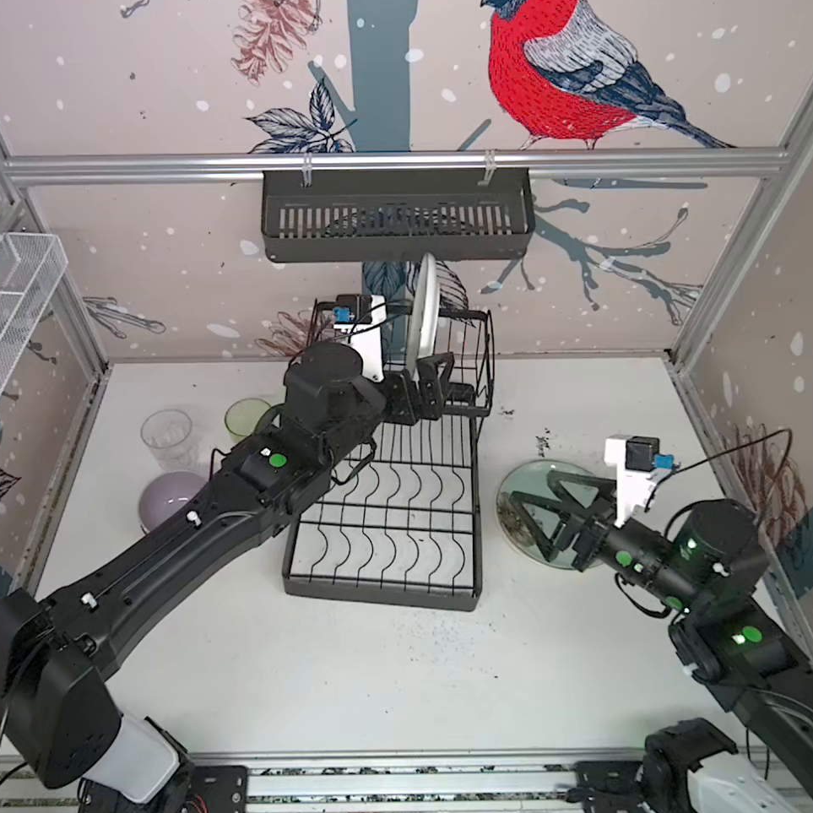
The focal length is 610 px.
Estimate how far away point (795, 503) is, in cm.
95.0
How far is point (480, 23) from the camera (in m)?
0.833
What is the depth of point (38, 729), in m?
0.411
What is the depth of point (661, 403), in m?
1.172
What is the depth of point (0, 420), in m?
0.964
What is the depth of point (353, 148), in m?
0.964
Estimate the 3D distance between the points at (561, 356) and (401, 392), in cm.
74.8
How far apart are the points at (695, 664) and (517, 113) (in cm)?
77.4
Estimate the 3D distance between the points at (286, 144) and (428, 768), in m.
0.910
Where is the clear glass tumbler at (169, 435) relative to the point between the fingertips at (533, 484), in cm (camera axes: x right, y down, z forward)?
-53.5, -4.2, 36.8
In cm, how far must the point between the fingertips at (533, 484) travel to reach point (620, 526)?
10.7
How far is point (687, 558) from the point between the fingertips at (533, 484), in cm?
18.6
